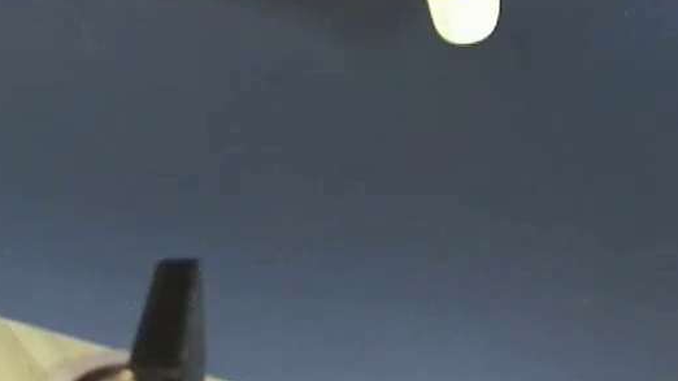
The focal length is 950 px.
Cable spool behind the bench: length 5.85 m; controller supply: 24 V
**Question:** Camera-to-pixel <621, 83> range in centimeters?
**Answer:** 42.6 centimetres

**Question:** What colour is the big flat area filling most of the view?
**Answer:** It's a dark blue-grey.

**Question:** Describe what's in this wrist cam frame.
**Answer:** A mostly empty dark blue-grey surface, with a bright pale rounded shape cut off at the top edge and a blurry black piece, probably part of the gripper, at the lower left.

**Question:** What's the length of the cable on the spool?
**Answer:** The cable on the spool is 5.85 m long.

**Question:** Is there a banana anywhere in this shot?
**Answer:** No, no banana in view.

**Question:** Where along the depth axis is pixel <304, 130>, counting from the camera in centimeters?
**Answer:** 41.7 centimetres

